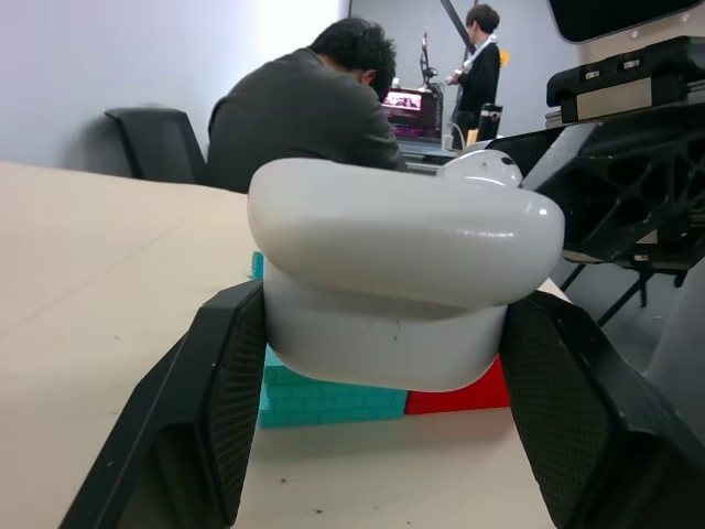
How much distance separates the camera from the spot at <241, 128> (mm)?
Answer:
951 mm.
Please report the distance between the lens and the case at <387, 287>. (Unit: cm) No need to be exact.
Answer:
8 cm.
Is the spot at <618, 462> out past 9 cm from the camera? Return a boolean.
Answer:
False
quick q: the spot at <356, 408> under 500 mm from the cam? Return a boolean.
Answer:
True
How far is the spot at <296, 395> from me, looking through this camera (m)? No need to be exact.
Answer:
0.23 m.
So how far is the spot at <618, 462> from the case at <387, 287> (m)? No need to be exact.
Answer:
0.04 m.
